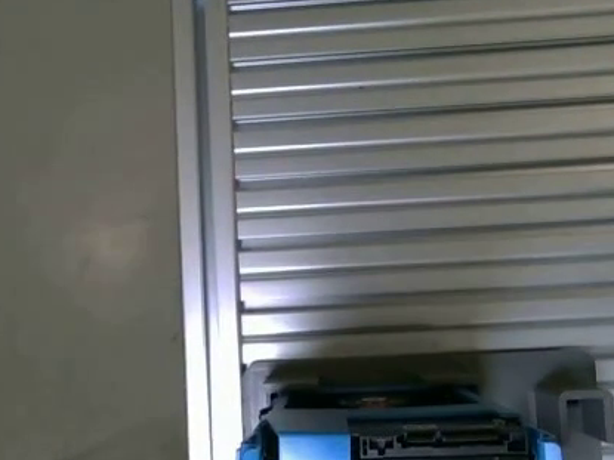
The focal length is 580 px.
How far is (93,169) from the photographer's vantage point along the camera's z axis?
4.133 ft

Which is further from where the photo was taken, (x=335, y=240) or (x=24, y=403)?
(x=24, y=403)

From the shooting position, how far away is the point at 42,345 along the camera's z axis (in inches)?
47.24

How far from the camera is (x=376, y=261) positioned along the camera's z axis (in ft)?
1.235

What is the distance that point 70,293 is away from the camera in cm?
121.7

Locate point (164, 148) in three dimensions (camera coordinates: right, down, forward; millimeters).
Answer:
(-306, -173, 1260)

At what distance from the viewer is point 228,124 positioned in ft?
1.282

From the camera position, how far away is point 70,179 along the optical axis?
1259 millimetres

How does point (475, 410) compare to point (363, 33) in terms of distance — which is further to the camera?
point (363, 33)

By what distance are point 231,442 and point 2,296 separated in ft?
3.470

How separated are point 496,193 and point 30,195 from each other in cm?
113.8

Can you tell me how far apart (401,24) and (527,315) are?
20.7 cm

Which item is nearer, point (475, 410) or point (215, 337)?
point (475, 410)

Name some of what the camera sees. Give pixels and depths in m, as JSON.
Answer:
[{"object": "disk", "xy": [400, 441], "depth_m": 0.210}]

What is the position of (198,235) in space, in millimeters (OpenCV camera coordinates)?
(-71, 4, 379)

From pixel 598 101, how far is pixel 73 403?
44.53 inches

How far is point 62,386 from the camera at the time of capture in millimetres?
1183

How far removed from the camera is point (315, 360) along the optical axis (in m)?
0.367
